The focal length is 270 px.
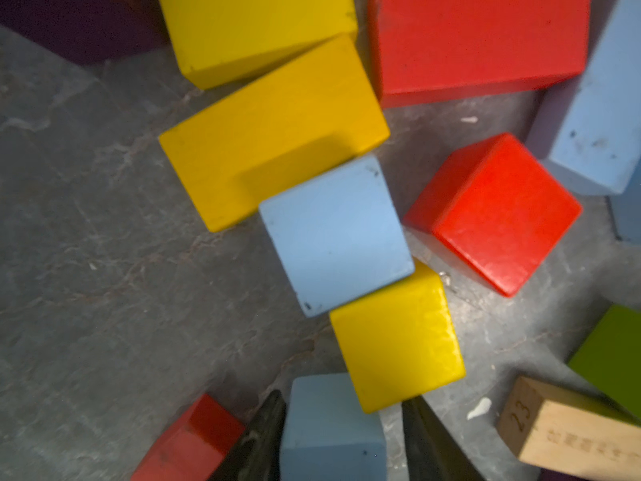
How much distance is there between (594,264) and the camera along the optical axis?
0.09m

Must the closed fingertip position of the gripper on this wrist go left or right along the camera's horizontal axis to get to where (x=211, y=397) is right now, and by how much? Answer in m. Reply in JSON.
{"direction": "left", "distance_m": 0.049}

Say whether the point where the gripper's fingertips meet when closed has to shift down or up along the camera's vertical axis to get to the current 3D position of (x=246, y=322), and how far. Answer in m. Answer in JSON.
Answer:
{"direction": "up", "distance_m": 0.023}

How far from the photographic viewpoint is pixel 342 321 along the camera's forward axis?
6.9cm

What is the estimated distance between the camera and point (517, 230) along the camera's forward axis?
64mm

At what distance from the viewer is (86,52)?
0.269 feet

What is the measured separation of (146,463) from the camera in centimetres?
9.2

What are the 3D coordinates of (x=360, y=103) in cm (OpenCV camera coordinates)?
(1.2, -3.6, 7.5)

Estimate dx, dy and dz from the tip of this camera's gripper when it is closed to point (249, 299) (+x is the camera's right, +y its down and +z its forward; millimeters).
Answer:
(-34, -31, 4)

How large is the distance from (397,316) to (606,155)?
0.08 meters

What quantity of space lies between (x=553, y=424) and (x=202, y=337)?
129 mm

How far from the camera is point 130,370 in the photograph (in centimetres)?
10.4

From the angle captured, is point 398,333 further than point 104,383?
No

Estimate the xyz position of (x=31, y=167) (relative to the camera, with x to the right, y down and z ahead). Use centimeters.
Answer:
(-9.1, -2.2, 9.4)

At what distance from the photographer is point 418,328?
0.07 meters

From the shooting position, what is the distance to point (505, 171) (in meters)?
0.06

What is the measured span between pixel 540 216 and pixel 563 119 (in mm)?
34

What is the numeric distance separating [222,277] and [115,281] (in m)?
0.04

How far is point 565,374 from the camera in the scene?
0.10 metres

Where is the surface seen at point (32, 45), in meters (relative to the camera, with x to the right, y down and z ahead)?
(-0.085, -0.054, 0.088)

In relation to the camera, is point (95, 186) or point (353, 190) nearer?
point (353, 190)

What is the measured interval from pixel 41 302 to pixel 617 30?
197mm

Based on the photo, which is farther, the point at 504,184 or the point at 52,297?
the point at 52,297

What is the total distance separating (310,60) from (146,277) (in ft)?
0.28

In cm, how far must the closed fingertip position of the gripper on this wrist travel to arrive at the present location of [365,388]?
2.7
